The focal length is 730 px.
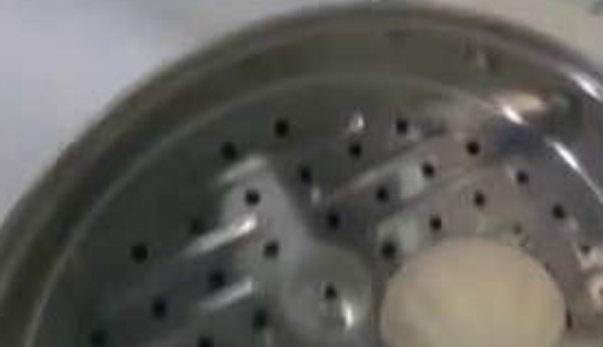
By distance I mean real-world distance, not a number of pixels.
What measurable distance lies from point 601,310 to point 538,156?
0.077 metres

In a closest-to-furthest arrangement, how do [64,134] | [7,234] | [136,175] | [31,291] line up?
[7,234], [31,291], [136,175], [64,134]

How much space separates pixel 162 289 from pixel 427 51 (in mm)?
142

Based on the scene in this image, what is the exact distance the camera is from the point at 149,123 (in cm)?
27.4

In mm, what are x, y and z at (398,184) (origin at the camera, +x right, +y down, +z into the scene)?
(44, 5, 322)

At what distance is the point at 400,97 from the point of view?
1.064 ft

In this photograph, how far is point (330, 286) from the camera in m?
0.312

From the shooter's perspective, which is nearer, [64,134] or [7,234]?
[7,234]

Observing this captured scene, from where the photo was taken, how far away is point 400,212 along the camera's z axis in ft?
1.047

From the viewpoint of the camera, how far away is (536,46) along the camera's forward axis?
26.6 centimetres

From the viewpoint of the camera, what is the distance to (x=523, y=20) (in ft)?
0.939

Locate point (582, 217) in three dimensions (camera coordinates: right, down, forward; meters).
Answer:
(0.128, 0.020, 0.314)

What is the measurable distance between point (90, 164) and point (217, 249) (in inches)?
2.75

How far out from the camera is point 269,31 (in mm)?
254

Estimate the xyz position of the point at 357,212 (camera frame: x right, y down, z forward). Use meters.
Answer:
(0.025, 0.017, 0.318)

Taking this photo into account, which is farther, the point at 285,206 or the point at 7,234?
the point at 285,206

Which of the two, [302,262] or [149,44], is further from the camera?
[149,44]

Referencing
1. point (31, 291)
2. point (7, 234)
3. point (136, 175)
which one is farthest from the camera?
point (136, 175)

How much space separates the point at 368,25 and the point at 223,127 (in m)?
0.087

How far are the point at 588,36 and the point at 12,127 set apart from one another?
0.332 meters

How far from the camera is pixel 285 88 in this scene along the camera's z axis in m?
0.315

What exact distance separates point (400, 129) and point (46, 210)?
0.491ft

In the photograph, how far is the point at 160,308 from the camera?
11.99 inches
